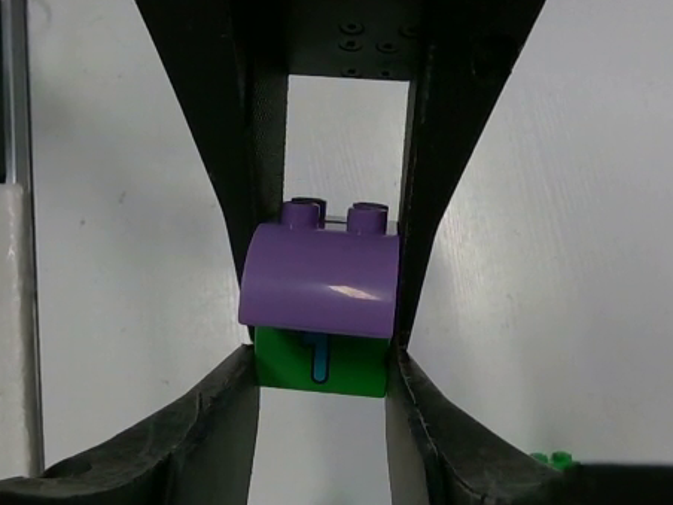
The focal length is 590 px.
Q: What distance is the purple lego at (317, 283) from the camera at (m)? Reply in plain English.
A: The purple lego at (317, 283) sits about 0.121 metres away.
Q: Which lies at the greater depth: the spot at (88, 8) or the spot at (286, 227)? Reply in plain English.
A: I think the spot at (88, 8).
Q: Tell me the distance between the camera and the green lego at (320, 364). In m, please. Reply in plain English.
A: Approximately 0.135 metres.
